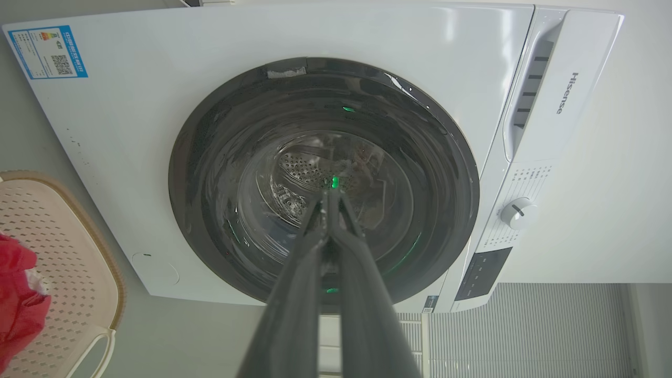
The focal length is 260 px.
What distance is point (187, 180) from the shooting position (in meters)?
0.402

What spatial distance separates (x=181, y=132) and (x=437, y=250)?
0.449 metres

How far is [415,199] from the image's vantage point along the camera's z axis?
421mm

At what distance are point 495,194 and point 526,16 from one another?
0.266 m

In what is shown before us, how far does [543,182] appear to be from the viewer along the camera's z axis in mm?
422

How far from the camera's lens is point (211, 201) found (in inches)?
16.82

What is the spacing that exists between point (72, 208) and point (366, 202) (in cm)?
45.4

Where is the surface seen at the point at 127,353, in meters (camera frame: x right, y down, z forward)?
(-0.498, 0.419, 0.590)

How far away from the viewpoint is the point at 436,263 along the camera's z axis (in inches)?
18.18

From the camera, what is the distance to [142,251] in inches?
22.06

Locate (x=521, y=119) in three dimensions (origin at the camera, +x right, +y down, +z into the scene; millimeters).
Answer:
(271, -87, 364)

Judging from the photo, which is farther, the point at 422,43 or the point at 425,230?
the point at 425,230

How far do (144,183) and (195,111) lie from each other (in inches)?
8.59

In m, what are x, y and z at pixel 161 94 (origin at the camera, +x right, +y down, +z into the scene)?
(-0.252, -0.126, 0.370)

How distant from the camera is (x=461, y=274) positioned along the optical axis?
1.844ft

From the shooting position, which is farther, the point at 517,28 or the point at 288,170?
the point at 288,170

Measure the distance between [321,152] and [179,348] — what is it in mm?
812

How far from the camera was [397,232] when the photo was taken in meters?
0.473

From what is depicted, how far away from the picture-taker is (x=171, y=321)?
2.455ft

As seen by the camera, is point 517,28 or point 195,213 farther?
point 195,213

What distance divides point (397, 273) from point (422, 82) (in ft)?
1.131
